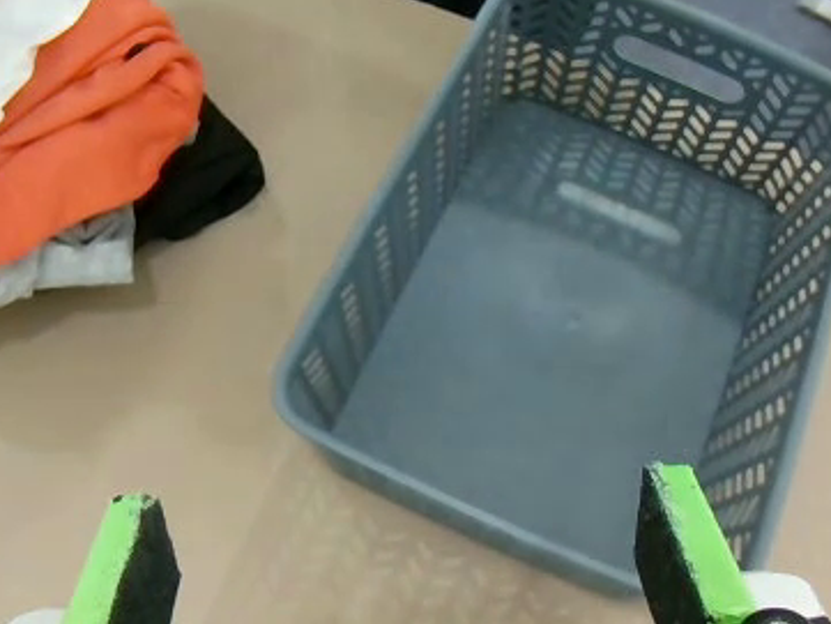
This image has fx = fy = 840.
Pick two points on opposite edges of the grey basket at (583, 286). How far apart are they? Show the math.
Physical size ≈ 22.1 cm
Opposite edges: (384, 183), (815, 376)
Apparent size = sqrt((815 - 384)^2 + (376 - 183)^2) = 472 px
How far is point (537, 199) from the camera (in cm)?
52.6
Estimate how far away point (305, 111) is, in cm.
55.1
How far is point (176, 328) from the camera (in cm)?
48.4
